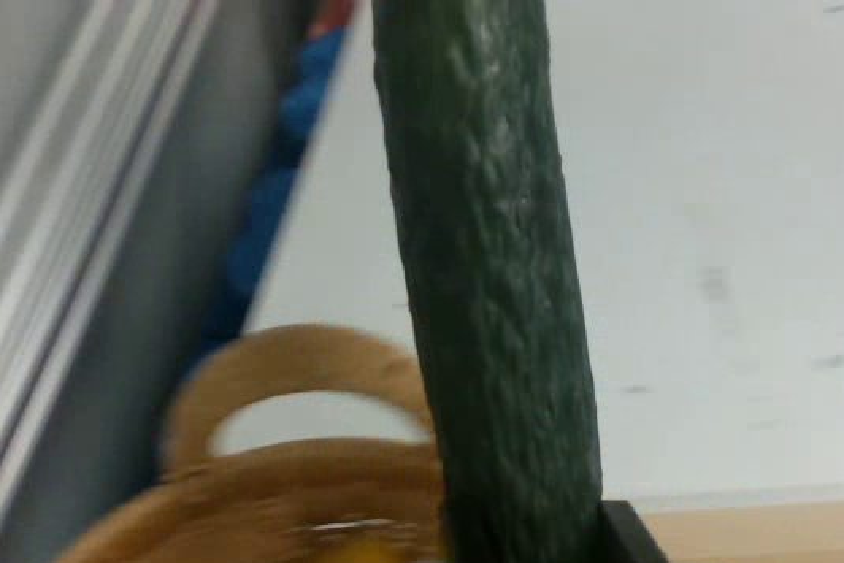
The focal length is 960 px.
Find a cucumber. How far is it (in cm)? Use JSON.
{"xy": [462, 64], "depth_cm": 14.8}
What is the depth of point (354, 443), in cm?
34.9
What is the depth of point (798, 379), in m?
0.415
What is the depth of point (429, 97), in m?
0.150
